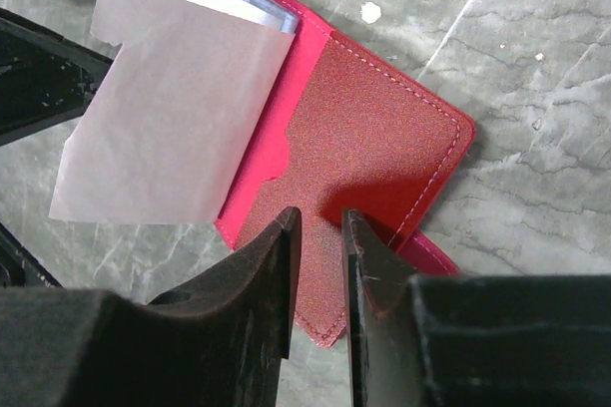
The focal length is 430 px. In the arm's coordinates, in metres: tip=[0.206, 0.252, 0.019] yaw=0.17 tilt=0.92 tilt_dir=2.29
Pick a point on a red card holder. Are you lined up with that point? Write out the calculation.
Red card holder: pixel (360, 142)
Spot straight below the gripper: (336, 214)
Gap right in the picture ~ 0.011 m
Gap up in the picture ~ 0.027 m
Picture right, in the arm's axes = (cos(yaw), sin(yaw)) = (cos(0.17), sin(0.17)) = (0.986, 0.169)
Picture up, in the arm's axes = (-sin(yaw), cos(yaw)) = (-0.169, 0.986)
Move = gap right * picture right + gap up * picture up = 0.011 * (0.986, 0.169) + 0.027 * (-0.169, 0.986) = (0.006, 0.028) m
Target = tip + move = (0.206, 0.252) + (0.006, 0.028) = (0.212, 0.280) m
Length of the move = sqrt(0.006**2 + 0.028**2) = 0.029 m
Lined up (within 0.02 m)? 0.029 >= 0.02, so no
